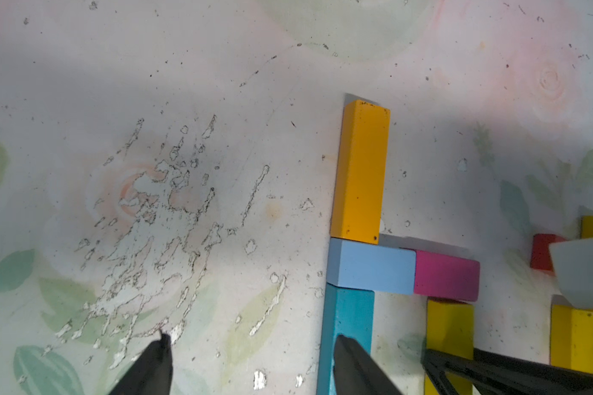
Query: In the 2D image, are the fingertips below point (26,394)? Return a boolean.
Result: False
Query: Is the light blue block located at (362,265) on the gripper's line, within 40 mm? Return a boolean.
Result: False
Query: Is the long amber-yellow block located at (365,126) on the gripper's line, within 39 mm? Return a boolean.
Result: False
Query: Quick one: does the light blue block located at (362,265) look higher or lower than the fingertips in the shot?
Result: Higher
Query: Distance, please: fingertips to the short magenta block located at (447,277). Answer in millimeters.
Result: About 178 mm
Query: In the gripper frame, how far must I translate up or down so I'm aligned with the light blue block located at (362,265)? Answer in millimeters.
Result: 47 mm down
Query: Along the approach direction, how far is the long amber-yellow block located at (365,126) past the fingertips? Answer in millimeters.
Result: About 126 mm
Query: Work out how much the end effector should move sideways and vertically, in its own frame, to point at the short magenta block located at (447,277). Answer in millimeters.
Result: 139 mm right, then 67 mm down
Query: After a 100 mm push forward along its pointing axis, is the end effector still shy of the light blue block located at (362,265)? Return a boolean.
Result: False
